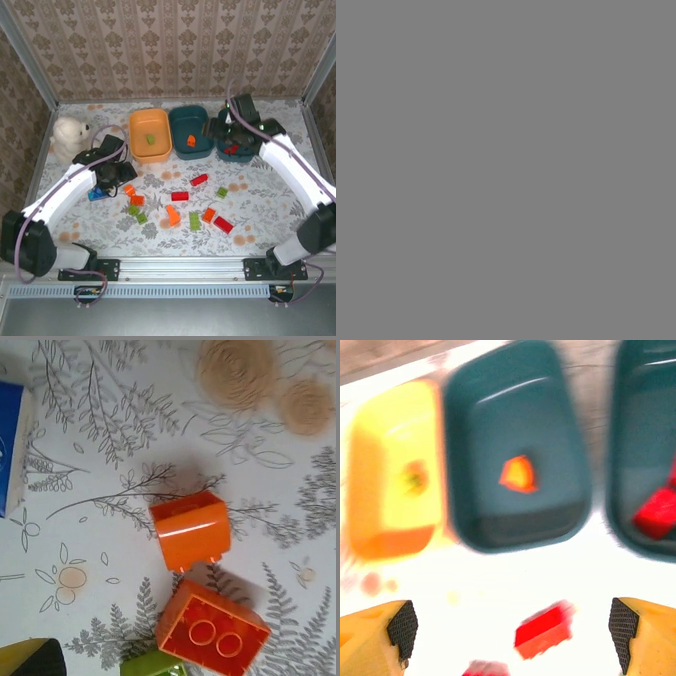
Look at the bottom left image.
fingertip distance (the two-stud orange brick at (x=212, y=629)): 9.7 cm
